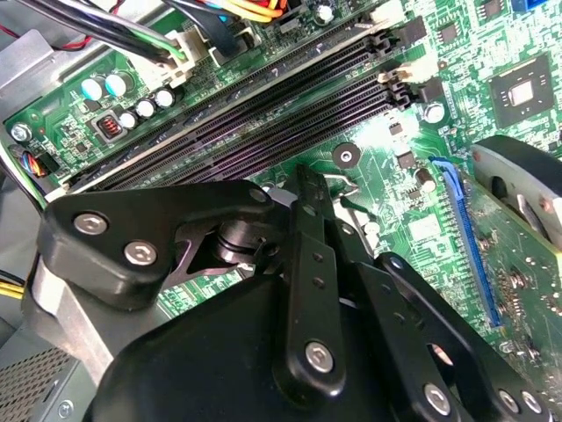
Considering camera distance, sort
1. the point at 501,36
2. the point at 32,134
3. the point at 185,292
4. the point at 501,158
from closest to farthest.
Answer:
the point at 501,158 < the point at 501,36 < the point at 32,134 < the point at 185,292

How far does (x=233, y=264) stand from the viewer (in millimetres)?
111

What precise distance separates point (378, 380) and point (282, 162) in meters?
0.099

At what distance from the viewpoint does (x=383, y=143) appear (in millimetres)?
147

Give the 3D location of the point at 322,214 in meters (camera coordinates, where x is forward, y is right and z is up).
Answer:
(0.126, 0.015, -0.002)

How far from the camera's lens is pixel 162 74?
11.2 cm

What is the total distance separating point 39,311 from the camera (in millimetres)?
77

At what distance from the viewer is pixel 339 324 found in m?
0.074

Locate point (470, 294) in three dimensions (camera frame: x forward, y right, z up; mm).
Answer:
(187, 103, -47)

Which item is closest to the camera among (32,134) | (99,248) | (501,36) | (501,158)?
(99,248)

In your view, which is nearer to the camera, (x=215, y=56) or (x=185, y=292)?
(x=215, y=56)

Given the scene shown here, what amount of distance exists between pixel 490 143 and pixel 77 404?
0.599 ft

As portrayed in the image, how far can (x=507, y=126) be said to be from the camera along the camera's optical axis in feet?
0.464

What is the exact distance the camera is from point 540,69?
131mm

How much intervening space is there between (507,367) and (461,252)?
91 mm

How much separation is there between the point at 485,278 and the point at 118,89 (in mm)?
183

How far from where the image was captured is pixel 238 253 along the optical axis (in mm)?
112

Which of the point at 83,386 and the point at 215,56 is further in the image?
the point at 83,386

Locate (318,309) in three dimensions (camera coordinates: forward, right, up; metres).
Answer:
(0.075, 0.008, -0.022)

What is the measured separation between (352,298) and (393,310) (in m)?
0.012

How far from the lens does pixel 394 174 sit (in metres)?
0.154

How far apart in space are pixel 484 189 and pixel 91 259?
0.121m

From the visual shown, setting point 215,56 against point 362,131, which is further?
point 362,131
